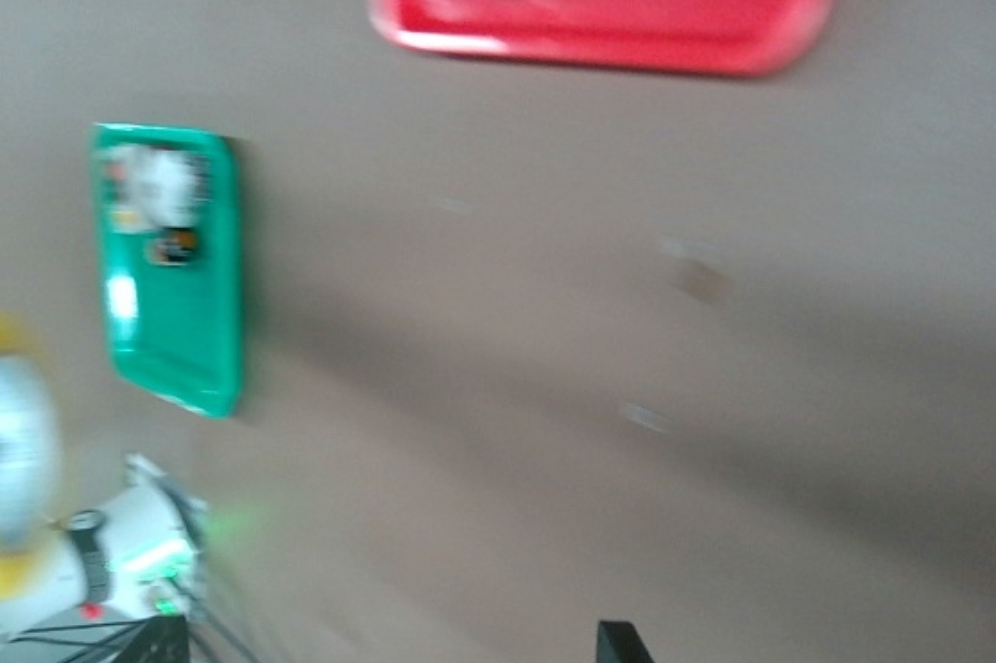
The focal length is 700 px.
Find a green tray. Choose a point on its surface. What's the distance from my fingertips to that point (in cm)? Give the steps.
Where the fingertips would meet: at (399, 635), depth ≈ 16.4 cm
Green tray: at (172, 316), depth ≈ 89.1 cm
Ahead = object depth - fingertip depth = 89.1 - 16.4 = 72.7 cm
Right of the fingertips ≈ -34.0 cm
Down from the fingertips ≈ -14.5 cm
Total distance = √(ahead² + right² + down²) = √(72.7² + (-34.0)² + (-14.5)²) = 81.6 cm
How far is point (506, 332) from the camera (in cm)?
59.8
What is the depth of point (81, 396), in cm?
113.4
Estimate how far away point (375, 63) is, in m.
0.617
